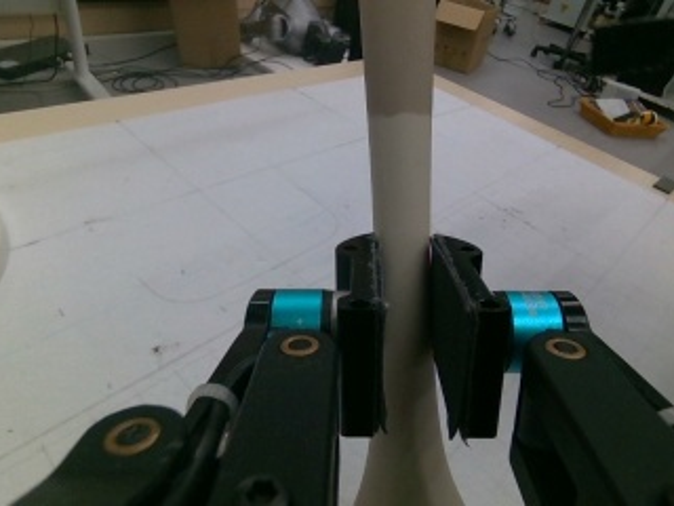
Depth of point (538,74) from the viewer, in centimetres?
approx. 316.9 centimetres

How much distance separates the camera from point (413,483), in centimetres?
approx. 10.6 centimetres

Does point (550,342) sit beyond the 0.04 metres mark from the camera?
yes

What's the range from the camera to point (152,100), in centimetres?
approx. 45.8 centimetres

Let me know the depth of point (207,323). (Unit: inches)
approx. 10.1 inches

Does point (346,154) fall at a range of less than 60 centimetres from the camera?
yes

